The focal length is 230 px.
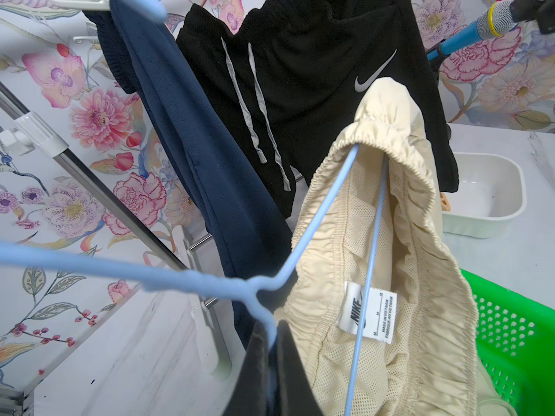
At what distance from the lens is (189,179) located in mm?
235

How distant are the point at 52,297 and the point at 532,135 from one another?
1128 millimetres

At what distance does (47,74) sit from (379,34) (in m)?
0.54

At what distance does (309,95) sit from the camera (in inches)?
13.32

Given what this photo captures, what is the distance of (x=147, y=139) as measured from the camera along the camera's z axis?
54.6 centimetres

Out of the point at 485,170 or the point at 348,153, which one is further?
the point at 485,170

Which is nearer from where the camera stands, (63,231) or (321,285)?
(321,285)

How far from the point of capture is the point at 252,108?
1.306 ft

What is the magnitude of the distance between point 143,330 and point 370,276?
516 mm

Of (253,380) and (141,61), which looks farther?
(141,61)

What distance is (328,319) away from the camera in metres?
0.20

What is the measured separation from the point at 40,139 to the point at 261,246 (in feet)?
0.98

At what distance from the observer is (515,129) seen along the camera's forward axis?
0.57m

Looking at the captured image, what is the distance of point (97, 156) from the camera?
0.49 m

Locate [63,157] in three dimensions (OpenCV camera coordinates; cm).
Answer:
(-28.3, -6.3, 30.1)

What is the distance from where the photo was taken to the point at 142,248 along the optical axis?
61.1cm

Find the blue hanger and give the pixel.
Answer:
[159,276]

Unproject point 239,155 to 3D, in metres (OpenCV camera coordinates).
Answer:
(-0.039, -0.050, 0.236)
